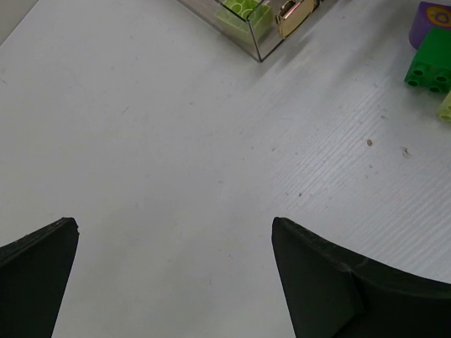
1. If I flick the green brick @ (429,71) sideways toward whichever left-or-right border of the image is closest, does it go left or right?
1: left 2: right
2
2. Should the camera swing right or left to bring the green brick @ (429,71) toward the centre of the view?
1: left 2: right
2
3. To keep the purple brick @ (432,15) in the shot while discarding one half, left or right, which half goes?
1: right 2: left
2
